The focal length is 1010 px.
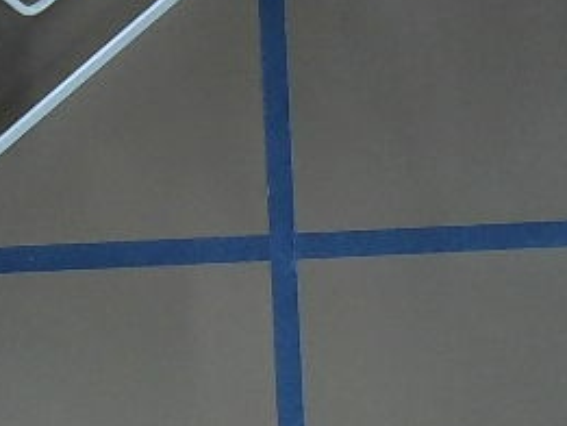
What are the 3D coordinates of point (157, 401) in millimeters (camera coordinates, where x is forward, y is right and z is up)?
(372, -47, -70)

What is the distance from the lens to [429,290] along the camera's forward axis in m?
0.380

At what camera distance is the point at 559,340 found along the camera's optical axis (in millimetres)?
381

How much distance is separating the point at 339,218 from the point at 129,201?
0.259 ft

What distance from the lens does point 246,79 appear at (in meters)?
0.382

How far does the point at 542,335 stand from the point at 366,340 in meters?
0.066

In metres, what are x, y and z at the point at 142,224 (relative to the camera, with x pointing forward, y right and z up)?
(0.376, -0.053, -0.004)

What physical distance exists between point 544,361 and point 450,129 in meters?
0.094

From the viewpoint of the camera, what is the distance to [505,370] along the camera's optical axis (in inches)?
14.94

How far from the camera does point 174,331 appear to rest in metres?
0.374

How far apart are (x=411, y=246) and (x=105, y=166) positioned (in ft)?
0.389

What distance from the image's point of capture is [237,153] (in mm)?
380

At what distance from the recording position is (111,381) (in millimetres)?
371

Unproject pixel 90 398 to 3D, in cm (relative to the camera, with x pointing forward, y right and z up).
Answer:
(37.0, -7.2, -6.9)

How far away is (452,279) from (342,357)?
5.1 centimetres

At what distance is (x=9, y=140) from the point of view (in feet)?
1.225

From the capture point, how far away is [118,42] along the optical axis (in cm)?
37.5

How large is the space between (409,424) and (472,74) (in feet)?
0.436
